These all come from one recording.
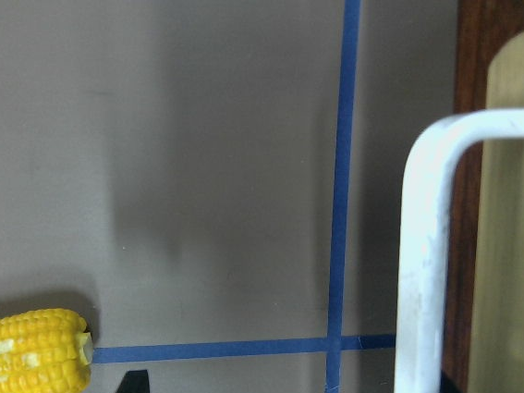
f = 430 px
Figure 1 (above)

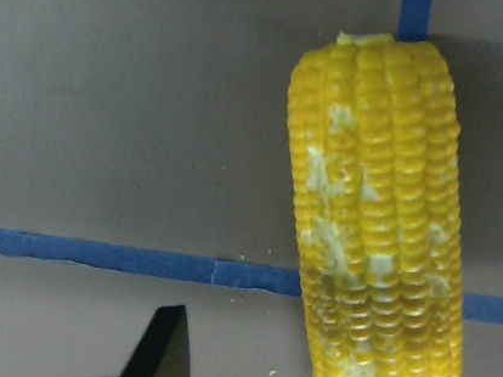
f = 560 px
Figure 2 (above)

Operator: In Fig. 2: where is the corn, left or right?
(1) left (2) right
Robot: (2) right
